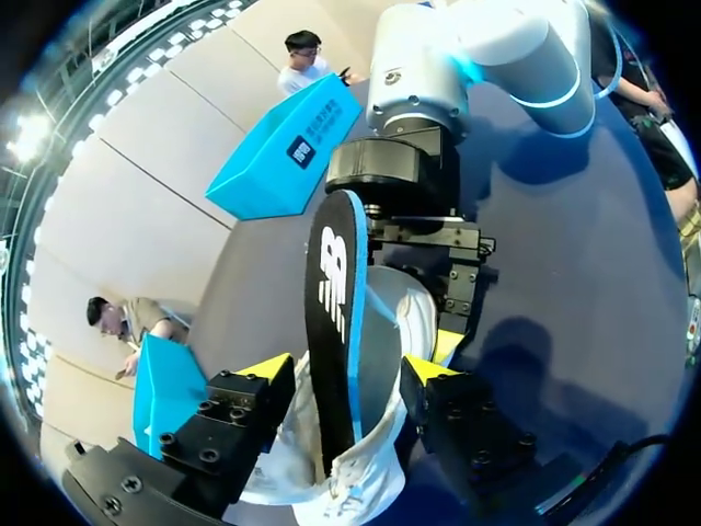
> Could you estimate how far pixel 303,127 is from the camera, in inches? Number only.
15.6
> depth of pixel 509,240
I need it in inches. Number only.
7.8
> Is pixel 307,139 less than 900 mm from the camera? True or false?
true
